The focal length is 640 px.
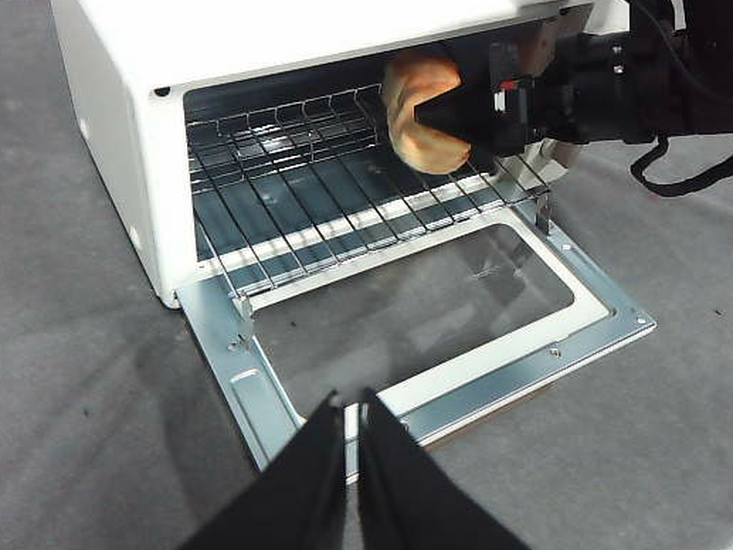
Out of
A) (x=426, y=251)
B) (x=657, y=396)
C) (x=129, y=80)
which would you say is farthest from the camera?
(x=426, y=251)

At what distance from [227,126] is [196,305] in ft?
0.646

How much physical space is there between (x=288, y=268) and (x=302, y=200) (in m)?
0.086

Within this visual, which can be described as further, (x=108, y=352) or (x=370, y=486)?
(x=108, y=352)

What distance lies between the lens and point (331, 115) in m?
0.578

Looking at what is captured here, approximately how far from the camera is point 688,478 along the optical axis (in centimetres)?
43.0

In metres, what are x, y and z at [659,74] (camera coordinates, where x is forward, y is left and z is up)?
(0.328, -0.148, 0.102)

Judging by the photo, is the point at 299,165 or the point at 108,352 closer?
the point at 108,352

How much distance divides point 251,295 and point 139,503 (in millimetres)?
136

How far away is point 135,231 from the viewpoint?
424 mm

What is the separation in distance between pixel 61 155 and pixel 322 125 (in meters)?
0.221

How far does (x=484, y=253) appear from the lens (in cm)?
53.3

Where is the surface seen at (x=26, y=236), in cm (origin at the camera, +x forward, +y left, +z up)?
(47.4, 25.3, 2.9)

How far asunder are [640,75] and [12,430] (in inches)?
15.93

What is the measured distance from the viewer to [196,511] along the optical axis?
369mm

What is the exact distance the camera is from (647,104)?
34.0cm

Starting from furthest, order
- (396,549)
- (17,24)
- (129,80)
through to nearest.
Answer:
1. (17,24)
2. (129,80)
3. (396,549)

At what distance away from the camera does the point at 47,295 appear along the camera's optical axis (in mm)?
445

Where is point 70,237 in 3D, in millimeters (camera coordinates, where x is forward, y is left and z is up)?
(479, 222, 28)

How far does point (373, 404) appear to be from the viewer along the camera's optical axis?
0.110 meters

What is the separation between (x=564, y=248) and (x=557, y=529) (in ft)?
0.671

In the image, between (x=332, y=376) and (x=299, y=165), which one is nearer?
(x=332, y=376)

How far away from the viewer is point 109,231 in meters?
0.487
